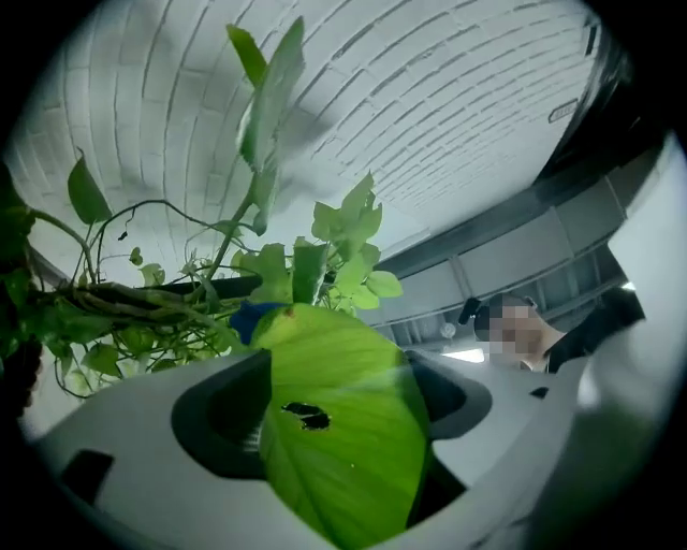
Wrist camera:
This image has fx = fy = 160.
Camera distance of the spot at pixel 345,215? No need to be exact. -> approximately 19 inches
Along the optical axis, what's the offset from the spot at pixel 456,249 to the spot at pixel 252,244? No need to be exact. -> approximately -48 inches
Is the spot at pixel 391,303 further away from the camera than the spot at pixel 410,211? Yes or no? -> yes
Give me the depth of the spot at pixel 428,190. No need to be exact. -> approximately 33 inches
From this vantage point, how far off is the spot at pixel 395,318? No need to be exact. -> approximately 93 inches
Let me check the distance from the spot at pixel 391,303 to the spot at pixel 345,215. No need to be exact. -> approximately 85 inches
